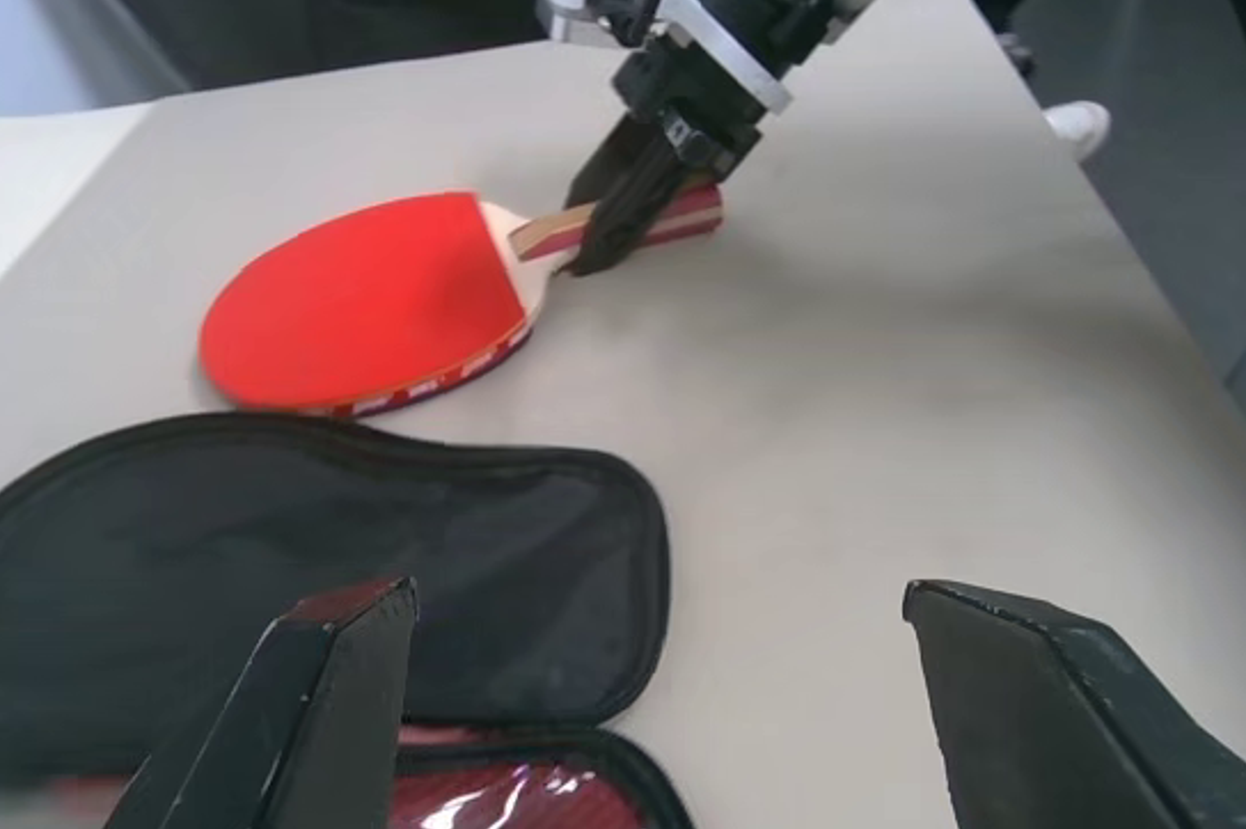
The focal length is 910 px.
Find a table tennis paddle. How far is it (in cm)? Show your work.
Location: (404, 310)
Edge pixels: (204, 367), (577, 242)
Apparent size = sqrt((577 - 204)**2 + (367 - 242)**2) = 393 px
Physical size ~ 18.9 cm
Depth = focal length * physical size / apparent size = 910 * 18.9 / 393 = 43.8 cm
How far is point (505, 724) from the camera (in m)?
0.273
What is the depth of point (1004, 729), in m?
0.082
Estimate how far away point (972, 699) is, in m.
0.089
